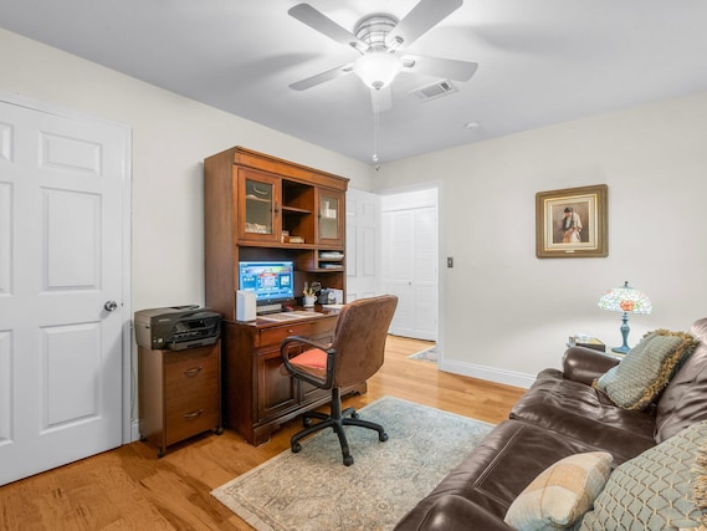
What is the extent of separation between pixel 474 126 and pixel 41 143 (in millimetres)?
3316

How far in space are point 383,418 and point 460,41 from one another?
8.74ft

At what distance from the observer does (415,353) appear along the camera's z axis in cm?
475

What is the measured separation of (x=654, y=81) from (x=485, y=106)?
3.69ft

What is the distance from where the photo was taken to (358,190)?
4296 mm

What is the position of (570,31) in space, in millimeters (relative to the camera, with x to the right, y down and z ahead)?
(1220, -1314, 1980)

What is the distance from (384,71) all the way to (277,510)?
228 centimetres

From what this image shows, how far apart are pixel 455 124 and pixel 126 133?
9.00 ft

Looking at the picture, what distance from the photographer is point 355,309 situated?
83.2 inches

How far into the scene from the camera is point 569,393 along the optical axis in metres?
2.00

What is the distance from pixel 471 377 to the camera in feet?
12.5

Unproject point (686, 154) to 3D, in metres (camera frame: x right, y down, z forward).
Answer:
(2.59, -0.86, 2.76)

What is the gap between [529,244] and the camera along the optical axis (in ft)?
11.4

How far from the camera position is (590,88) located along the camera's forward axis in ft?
8.68

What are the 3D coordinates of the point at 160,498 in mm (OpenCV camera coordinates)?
(-1021, 1229, 1808)

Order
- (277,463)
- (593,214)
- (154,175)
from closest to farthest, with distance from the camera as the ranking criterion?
(277,463) < (154,175) < (593,214)

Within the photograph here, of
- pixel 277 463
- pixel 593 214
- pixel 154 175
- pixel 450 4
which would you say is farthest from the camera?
pixel 593 214

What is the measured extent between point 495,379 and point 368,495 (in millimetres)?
2289

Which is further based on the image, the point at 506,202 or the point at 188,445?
the point at 506,202

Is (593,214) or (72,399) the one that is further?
(593,214)

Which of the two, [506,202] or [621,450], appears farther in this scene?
[506,202]

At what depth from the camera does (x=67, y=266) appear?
83.9 inches

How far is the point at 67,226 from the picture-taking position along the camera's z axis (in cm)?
213
